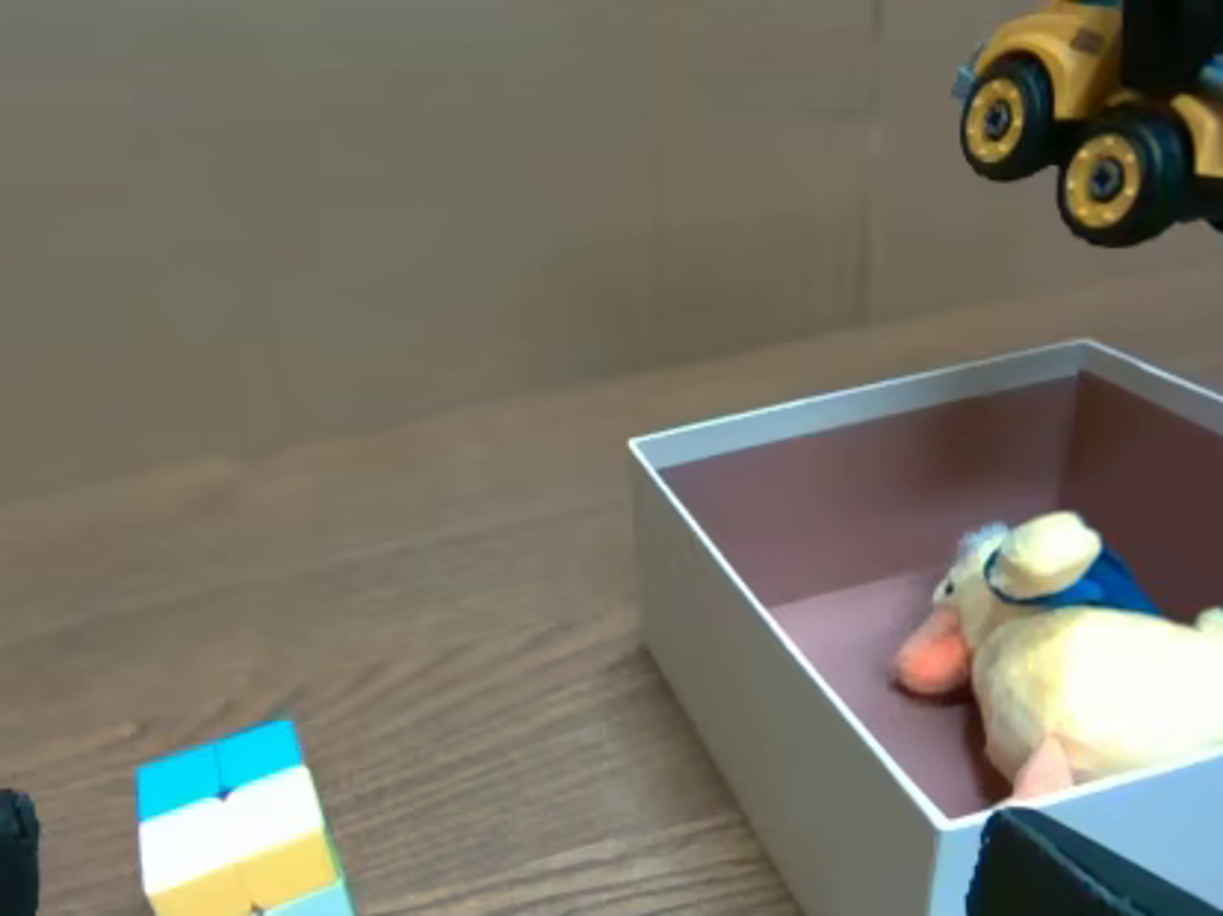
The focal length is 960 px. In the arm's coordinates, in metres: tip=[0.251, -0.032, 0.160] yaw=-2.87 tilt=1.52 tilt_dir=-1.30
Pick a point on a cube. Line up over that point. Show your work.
Cube: pixel (243, 876)
Spot straight below the gripper: below the picture
Offset right in the picture ≈ -0.089 m
Offset up in the picture ≈ 0.111 m
Picture right, in the arm's axes = (cos(yaw), sin(yaw)) = (cos(-2.87), sin(-2.87)) = (-0.963, -0.268)
Picture up, in the arm's axes = (-sin(yaw), cos(yaw)) = (0.268, -0.963)
Move = offset right × picture right + offset up × picture up = -0.089 × (-0.963, -0.268) + 0.111 × (0.268, -0.963) = (0.115, -0.083) m
Goal = tip + move = (0.251, -0.032) + (0.115, -0.083) = (0.366, -0.115) m
Length of the move = √(0.115² + (-0.083)²) = 0.142 m
Lined up before moving (within 0.02 m)? 0.142 ≥ 0.02, so no
